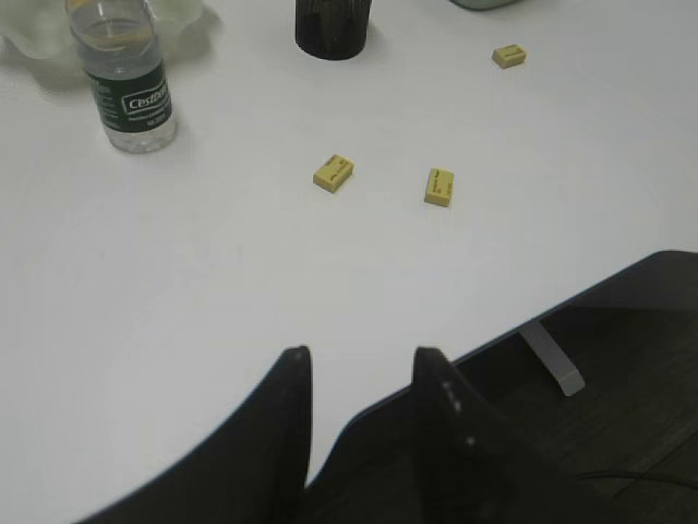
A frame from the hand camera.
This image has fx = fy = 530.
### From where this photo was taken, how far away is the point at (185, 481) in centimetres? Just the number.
6.9

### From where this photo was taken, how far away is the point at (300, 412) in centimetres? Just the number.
9.9

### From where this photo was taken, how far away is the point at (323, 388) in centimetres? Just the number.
35.1

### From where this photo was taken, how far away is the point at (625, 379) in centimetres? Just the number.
114.9

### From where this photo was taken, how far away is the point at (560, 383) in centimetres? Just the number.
109.0

